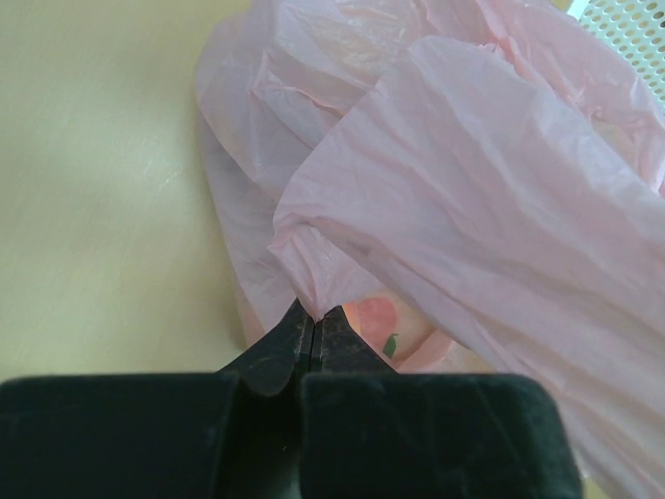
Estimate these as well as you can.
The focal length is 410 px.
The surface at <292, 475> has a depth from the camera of 6.0 cm.
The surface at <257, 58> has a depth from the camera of 23.4 cm.
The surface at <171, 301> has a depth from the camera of 27.3 cm.
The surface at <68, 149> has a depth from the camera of 24.7 cm.
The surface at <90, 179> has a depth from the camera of 25.3 cm.
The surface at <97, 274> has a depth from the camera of 25.6 cm.
